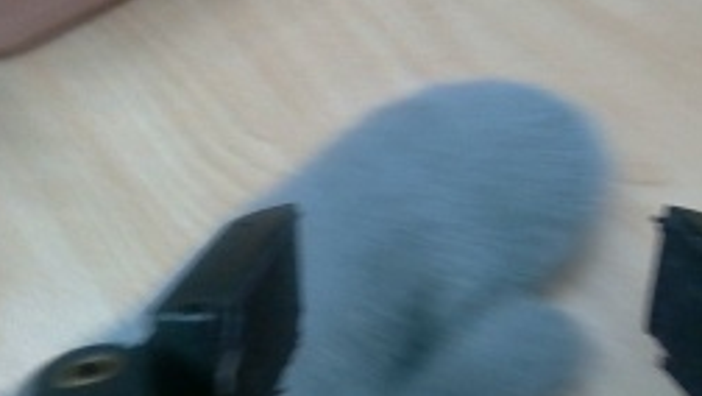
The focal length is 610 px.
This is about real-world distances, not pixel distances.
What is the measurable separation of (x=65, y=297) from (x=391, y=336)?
0.375 ft

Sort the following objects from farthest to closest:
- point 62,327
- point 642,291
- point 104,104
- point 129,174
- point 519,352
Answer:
point 104,104 > point 129,174 > point 62,327 > point 642,291 > point 519,352

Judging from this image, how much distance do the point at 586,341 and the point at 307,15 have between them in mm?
179

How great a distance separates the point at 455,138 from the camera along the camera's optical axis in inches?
7.16

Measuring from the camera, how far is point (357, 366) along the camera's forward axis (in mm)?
157

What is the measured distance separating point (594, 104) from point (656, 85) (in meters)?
0.03

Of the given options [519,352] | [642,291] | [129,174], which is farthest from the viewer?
[129,174]

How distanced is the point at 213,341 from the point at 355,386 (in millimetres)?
92

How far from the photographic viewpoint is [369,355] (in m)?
0.16

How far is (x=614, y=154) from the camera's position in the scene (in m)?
0.20

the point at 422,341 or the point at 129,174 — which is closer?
the point at 422,341

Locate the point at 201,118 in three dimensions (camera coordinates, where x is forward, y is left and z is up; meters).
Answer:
(0.244, 0.057, 0.031)

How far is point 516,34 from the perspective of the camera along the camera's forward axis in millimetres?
246

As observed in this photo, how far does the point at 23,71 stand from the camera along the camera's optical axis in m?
0.27

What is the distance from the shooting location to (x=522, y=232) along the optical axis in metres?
0.17

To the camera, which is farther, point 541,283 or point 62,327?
point 62,327

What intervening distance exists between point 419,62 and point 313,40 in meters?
0.05

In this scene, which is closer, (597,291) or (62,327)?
(597,291)

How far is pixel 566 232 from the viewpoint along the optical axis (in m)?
0.17

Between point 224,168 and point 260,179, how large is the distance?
0.01 meters

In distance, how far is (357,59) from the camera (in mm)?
250

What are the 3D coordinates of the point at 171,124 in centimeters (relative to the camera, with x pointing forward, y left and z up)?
(24.4, 6.8, 2.8)

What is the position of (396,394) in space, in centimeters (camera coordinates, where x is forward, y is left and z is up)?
(15.3, -1.2, -5.0)
